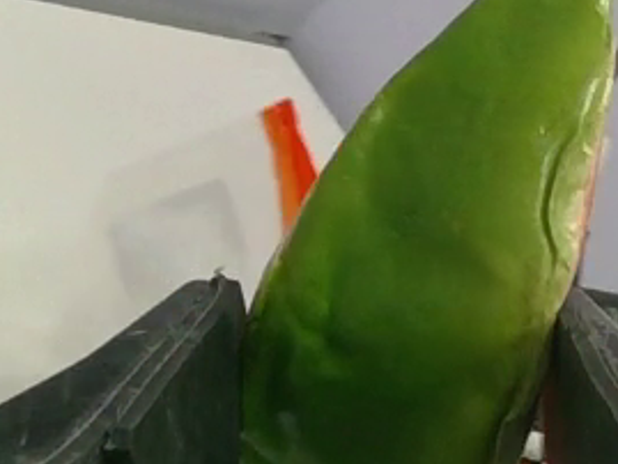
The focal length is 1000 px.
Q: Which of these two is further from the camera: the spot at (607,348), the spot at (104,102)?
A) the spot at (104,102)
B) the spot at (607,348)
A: A)
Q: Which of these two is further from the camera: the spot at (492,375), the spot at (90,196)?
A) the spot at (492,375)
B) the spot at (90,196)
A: B)
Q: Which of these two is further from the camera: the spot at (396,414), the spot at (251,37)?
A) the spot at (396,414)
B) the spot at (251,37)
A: B)
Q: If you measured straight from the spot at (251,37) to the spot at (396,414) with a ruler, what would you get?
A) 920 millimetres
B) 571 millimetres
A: A)
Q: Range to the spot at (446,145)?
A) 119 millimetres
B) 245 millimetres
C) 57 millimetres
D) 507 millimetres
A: A)
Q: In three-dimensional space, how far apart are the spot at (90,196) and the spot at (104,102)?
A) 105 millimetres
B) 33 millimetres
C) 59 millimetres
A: A)
